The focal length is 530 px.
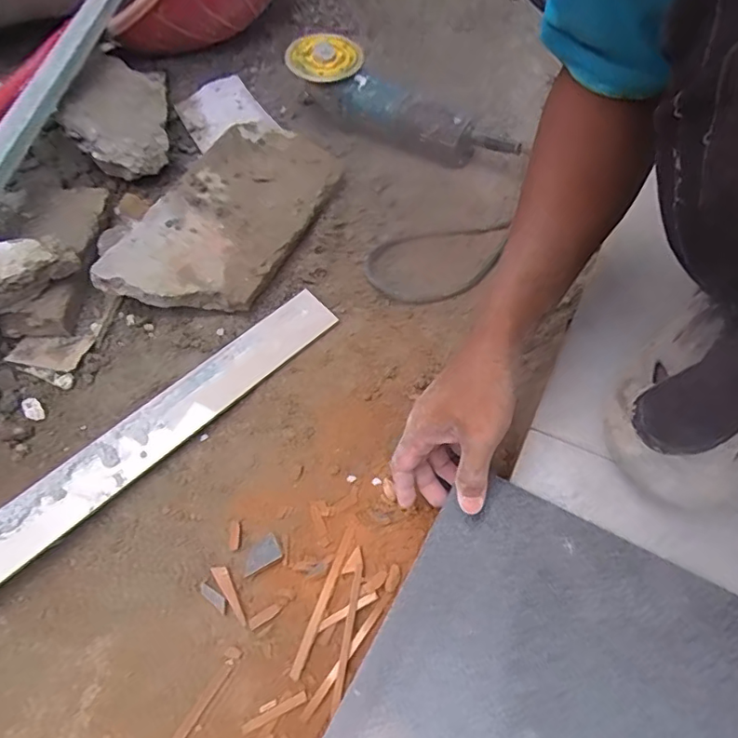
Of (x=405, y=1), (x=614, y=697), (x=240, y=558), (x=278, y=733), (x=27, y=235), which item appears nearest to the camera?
(x=614, y=697)

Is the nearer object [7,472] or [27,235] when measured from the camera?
[7,472]

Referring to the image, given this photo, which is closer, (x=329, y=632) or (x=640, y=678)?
(x=640, y=678)

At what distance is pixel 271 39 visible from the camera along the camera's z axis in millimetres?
902

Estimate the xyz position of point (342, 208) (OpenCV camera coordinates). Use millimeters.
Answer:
(-33, -198, 672)

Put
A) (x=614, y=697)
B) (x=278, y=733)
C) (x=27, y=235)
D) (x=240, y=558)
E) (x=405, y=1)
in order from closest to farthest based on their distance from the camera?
(x=614, y=697)
(x=278, y=733)
(x=240, y=558)
(x=27, y=235)
(x=405, y=1)

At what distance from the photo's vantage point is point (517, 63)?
835mm

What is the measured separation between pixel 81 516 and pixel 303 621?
21.9cm

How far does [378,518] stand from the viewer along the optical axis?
1.544 ft

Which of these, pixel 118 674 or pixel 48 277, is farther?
pixel 48 277

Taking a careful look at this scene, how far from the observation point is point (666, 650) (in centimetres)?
35.9

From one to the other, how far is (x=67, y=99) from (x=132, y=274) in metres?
0.293

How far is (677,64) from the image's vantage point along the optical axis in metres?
0.196

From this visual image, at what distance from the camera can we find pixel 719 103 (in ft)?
0.561

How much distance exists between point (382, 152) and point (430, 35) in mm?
311

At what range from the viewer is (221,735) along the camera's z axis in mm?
401

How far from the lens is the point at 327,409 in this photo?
1.756 feet

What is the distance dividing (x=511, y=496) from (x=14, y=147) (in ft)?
2.104

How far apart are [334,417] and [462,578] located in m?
0.204

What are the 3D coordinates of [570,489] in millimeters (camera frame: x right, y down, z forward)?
(164, 98, 427)

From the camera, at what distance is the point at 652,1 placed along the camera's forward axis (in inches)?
11.22

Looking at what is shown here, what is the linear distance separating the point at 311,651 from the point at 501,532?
0.601ft

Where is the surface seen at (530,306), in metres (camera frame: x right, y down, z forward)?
(0.118, -0.045, 0.390)
